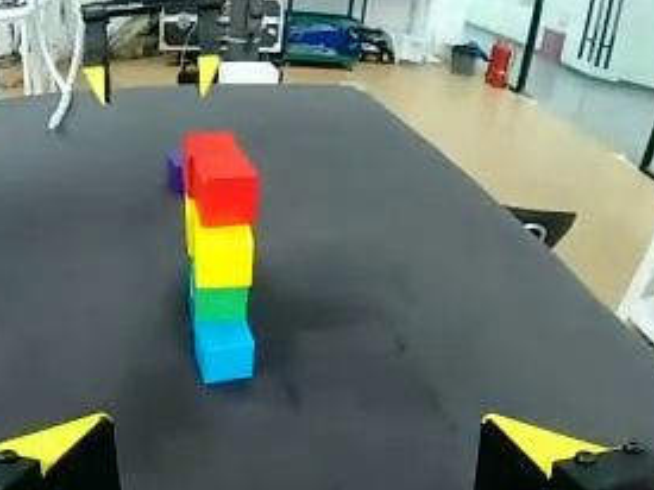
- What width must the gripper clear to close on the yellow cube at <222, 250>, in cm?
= 3.1
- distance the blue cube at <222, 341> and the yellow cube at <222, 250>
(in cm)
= 5.5
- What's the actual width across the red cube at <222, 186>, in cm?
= 3.5
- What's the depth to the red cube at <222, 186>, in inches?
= 10.0
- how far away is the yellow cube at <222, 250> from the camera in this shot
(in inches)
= 10.1
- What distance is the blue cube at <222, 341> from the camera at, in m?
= 0.277
